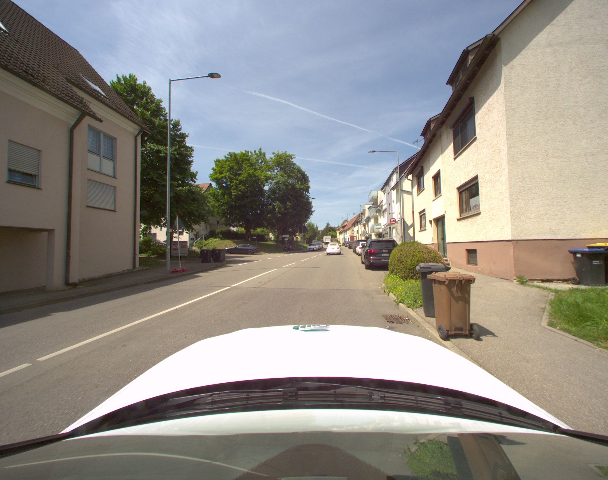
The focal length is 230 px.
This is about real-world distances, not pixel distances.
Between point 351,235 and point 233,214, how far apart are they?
45509mm

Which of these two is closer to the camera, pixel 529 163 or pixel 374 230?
pixel 529 163

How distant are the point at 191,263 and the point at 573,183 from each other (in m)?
19.5

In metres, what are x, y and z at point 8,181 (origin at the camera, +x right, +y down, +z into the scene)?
(-9.47, -1.79, 7.17)

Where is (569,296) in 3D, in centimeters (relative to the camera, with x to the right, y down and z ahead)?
(528, 115, 460)

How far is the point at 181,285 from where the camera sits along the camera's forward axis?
27.8ft

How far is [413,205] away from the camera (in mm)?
18466

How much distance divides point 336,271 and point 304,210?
32.2 metres

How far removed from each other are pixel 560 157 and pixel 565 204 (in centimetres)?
134

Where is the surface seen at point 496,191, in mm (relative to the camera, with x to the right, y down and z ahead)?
(5920, -1464, 7164)

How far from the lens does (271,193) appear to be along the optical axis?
36549 millimetres

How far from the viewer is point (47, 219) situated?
8156 millimetres

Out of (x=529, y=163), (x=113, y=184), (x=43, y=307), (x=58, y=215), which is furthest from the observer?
(x=113, y=184)

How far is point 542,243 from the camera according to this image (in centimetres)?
640

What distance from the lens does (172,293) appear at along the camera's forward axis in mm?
7028

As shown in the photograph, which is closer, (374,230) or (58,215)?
(58,215)

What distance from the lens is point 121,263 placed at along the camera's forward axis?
1278cm

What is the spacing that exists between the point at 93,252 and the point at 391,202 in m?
26.0

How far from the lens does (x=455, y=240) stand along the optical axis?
1046 centimetres

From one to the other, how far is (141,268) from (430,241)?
58.8 ft

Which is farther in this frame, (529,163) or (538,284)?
(529,163)

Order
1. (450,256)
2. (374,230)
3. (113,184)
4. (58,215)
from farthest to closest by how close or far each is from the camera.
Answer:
(374,230)
(113,184)
(450,256)
(58,215)

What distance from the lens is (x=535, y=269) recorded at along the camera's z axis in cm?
640
